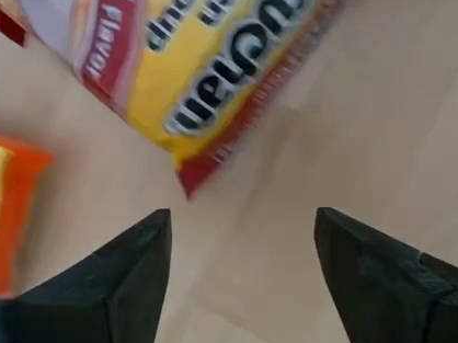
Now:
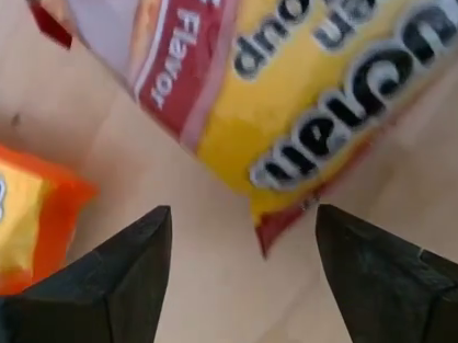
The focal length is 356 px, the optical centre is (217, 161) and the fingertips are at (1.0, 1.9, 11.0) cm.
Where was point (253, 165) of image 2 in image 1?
[165, 115]
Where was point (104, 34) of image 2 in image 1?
[50, 27]
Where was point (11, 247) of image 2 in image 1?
out of view
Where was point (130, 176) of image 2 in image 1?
[80, 150]
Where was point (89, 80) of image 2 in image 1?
[42, 74]
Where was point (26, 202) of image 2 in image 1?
out of view
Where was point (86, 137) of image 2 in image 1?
[41, 122]
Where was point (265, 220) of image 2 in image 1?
[185, 165]
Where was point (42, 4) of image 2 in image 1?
[0, 8]
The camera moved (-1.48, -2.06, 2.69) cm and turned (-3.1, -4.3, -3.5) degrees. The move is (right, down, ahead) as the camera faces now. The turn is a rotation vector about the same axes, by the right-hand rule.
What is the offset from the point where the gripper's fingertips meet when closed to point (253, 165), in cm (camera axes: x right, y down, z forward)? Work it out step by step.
In image 1: (165, 115)
Lens distortion: small
Corrected for the turn = (165, 115) rotated by (3.1, 4.3, 3.5) degrees = (195, 93)
Parallax in y = 93 - 165 = -72 px
Pixels from centre = 93 - 161 = -68 px
Depth = (focal length * move down - pixels from centre * move ahead) / parallax = (356 * (-2.06) - (-68) * 2.69) / (-72) = (-733.36 - (-182.92)) / (-72) = -550.44 / (-72) = 7.6 cm
Right of the camera = (x - centre x) * depth / focal length = (253 - 217) * 7.6 / 356 = 0.8 cm
Down from the camera = (y - centre y) * depth / focal length = (165 - 161) * 7.6 / 356 = 0.1 cm
From the fingertips = (right, down, depth) - fingertips = (0.8, 0.1, 7.6) - (1.0, 1.9, 11.0) = (-0.2, -1.8, -3.4) cm
Would the fingertips close on that exact spot? no
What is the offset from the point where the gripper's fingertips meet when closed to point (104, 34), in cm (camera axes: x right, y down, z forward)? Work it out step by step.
In image 1: (50, 27)
Lens distortion: small
Corrected for the turn = (50, 27) rotated by (3.1, 4.3, 3.5) degrees = (87, 0)
Parallax in y = 0 - 34 = -34 px
Pixels from centre = 0 - 161 = -161 px
Depth = (focal length * move down - pixels from centre * move ahead) / parallax = (356 * (-2.06) - (-161) * 2.69) / (-34) = (-733.36 - (-433.09)) / (-34) = -300.27 / (-34) = 8.8 cm
Right of the camera = (x - centre x) * depth / focal length = (104 - 217) * 8.8 / 356 = -2.8 cm
Down from the camera = (y - centre y) * depth / focal length = (34 - 161) * 8.8 / 356 = -3.1 cm
From the fingertips = (right, down, depth) - fingertips = (-2.8, -3.1, 8.8) - (1.0, 1.9, 11.0) = (-3.8, -5.0, -2.2) cm
Would the fingertips close on that exact spot? no
